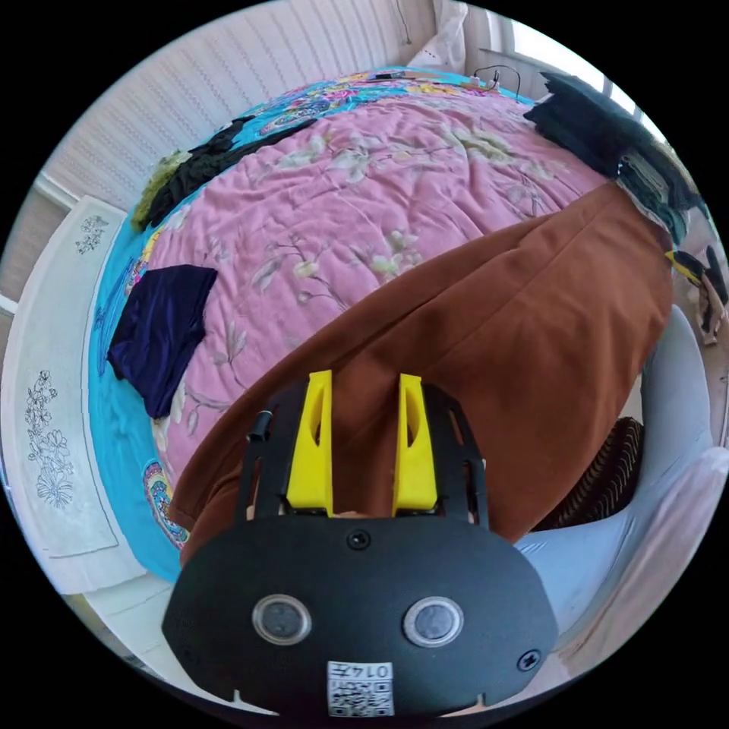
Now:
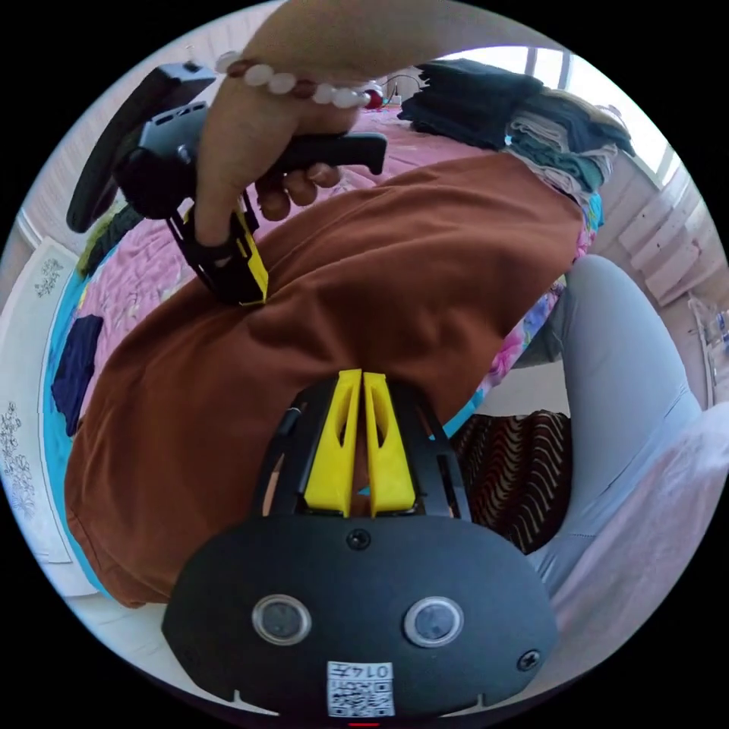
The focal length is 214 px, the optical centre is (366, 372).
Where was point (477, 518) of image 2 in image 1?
[572, 492]
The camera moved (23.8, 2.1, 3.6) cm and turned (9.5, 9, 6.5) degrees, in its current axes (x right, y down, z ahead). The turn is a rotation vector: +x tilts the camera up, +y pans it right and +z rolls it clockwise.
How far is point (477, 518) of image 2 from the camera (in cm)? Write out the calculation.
Match in image 1: (572, 492)
Lens distortion: too large to triangulate
Depth ≈ 26.1 cm
